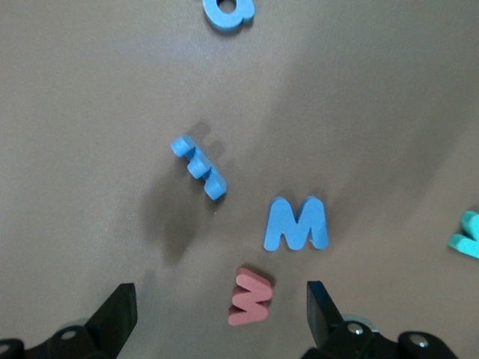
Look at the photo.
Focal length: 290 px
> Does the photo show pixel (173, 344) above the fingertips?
No.
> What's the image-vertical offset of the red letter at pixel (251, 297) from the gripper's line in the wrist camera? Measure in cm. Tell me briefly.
Jog 1.3 cm down.
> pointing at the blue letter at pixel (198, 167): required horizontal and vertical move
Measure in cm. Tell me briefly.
Move the gripper 1.0 cm left and 6.8 cm up.
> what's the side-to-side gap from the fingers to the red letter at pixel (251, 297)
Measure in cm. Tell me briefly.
Something like 1.7 cm right.
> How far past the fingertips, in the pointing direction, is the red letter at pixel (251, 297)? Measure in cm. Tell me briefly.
That'd be 1.1 cm.
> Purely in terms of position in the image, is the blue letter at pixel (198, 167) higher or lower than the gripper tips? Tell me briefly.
The blue letter at pixel (198, 167) is higher in the image.
